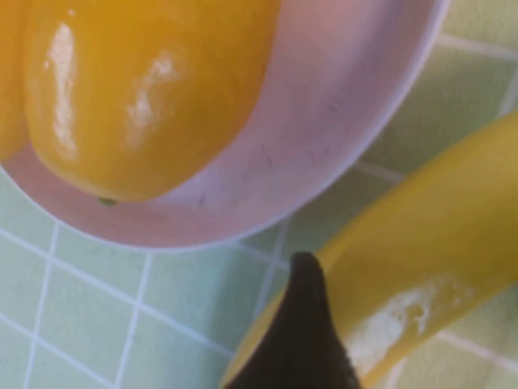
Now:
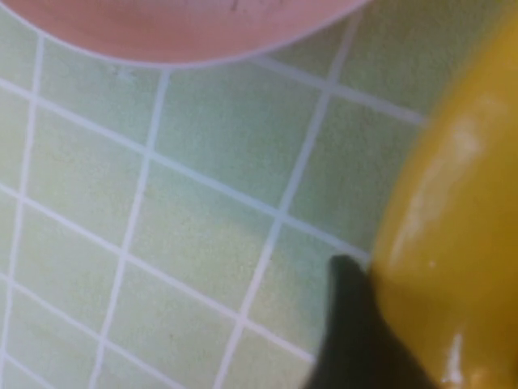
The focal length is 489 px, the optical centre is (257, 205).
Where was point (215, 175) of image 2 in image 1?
[190, 325]
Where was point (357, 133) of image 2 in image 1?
hidden
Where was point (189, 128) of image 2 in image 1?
[170, 286]
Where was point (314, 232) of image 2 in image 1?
hidden
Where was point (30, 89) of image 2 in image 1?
[47, 251]
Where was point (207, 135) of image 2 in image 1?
[184, 293]
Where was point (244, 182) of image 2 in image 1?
[213, 331]
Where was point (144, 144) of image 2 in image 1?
[134, 297]
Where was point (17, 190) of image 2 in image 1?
[32, 331]
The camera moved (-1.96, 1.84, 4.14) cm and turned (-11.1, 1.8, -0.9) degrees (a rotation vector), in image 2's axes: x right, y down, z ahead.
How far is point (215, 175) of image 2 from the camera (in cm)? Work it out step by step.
Match in image 1: (190, 325)
Lens distortion: small
With the camera's turn undone = (190, 325) rotated by (11.1, -1.8, 0.9) degrees = (175, 227)
Shift in y = 227 − 175 = 52 px
Pixels from centre = 227 − 205 = 22 px
Depth = (focal length × move down − pixels from centre × move ahead) / shift = (489 × 1.84 − 22 × 4.14) / 52 = (899.76 − 91.08) / 52 = 808.68 / 52 = 15.6 cm
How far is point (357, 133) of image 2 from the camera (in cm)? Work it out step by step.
Match in image 1: hidden, so can't triangulate
Depth ≈ 13.6 cm
